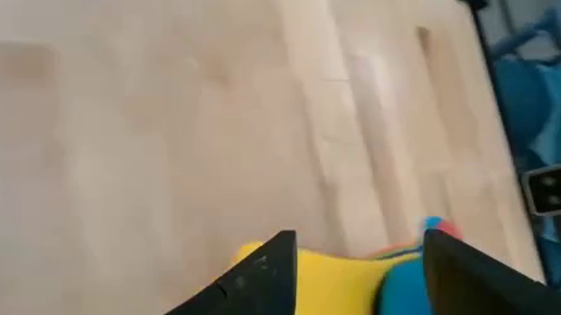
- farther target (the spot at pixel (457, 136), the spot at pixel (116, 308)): the spot at pixel (457, 136)
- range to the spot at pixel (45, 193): 20 centimetres
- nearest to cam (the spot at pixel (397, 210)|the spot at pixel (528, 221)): the spot at pixel (397, 210)
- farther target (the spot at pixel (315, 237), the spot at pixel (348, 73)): the spot at pixel (348, 73)
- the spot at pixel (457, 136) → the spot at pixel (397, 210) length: 11 centimetres
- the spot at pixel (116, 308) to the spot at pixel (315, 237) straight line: 12 centimetres
